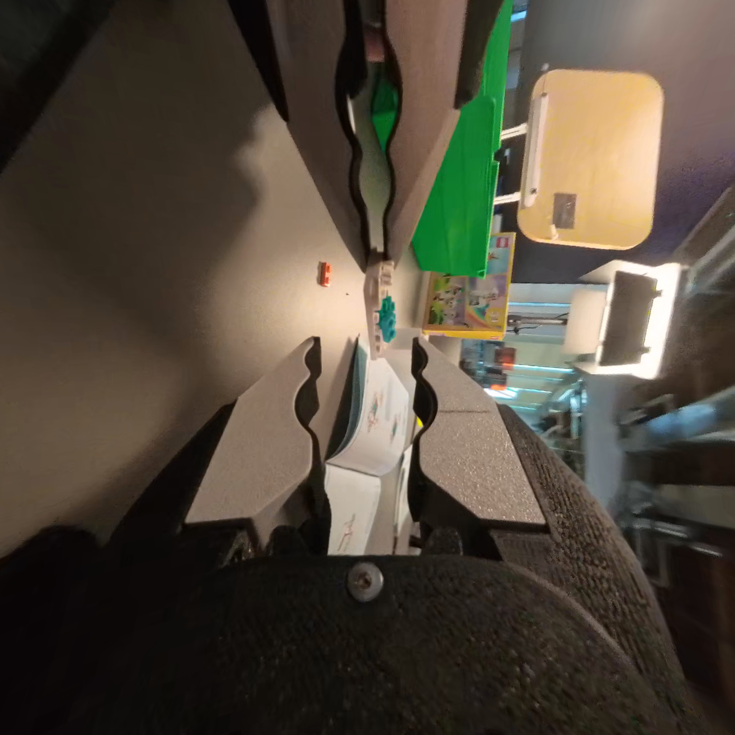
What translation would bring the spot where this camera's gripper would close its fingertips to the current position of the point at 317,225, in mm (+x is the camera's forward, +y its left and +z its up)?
(58, 34, 84)

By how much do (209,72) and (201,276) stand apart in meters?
0.082

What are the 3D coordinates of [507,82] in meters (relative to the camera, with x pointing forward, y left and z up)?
(2.006, -0.910, 1.854)

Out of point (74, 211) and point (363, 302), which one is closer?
point (74, 211)

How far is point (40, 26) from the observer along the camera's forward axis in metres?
0.081

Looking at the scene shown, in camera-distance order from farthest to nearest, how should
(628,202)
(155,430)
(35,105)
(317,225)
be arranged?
(628,202) → (317,225) → (155,430) → (35,105)

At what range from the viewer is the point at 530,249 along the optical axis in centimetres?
207.0

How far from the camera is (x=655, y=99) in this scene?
0.584 m

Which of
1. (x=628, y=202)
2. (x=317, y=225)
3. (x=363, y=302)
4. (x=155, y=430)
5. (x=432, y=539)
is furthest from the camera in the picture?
(x=628, y=202)

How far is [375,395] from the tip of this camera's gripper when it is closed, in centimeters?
15.6

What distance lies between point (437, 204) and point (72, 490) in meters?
0.378

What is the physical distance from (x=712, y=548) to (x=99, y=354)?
4547mm

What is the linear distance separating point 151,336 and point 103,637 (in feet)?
0.312

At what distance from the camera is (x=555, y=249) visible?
6.631 feet

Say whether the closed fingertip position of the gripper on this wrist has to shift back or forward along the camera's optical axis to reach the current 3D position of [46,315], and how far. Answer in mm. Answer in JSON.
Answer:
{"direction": "back", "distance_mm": 66}

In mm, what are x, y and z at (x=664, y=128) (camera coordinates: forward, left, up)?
(1278, -1231, 990)

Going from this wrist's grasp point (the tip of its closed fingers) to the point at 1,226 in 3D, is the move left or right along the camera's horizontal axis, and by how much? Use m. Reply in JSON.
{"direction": "left", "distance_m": 0.092}

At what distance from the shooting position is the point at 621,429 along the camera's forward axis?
434.5 centimetres

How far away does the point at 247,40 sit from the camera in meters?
0.104

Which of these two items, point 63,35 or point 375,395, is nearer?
point 63,35

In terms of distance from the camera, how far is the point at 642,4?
3.265 ft

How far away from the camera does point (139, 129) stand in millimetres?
105

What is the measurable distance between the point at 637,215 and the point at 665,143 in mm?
1277

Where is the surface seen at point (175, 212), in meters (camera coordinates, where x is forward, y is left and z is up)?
(0.119, 0.074, 0.060)

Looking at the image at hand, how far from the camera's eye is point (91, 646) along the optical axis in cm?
4.7

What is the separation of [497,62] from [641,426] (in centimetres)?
483.0

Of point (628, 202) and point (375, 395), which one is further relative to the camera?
point (628, 202)
